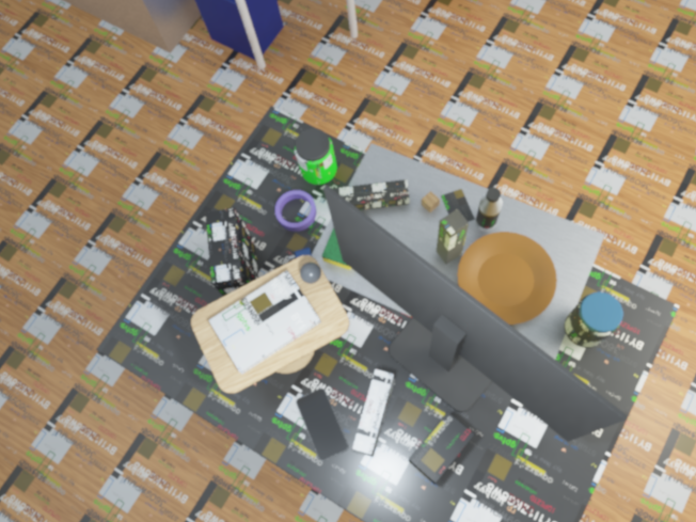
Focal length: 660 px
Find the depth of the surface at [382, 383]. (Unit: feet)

4.4

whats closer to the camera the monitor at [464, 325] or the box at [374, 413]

monitor

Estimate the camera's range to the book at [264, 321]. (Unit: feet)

4.2

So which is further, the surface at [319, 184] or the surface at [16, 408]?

surface at [16, 408]

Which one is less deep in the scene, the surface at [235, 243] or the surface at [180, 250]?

surface at [235, 243]

